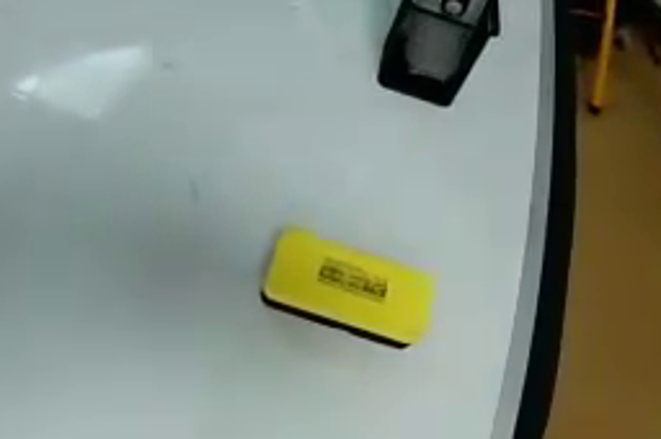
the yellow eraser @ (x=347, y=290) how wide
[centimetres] Approximately 5.0cm
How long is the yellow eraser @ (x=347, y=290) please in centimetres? Approximately 10.6cm
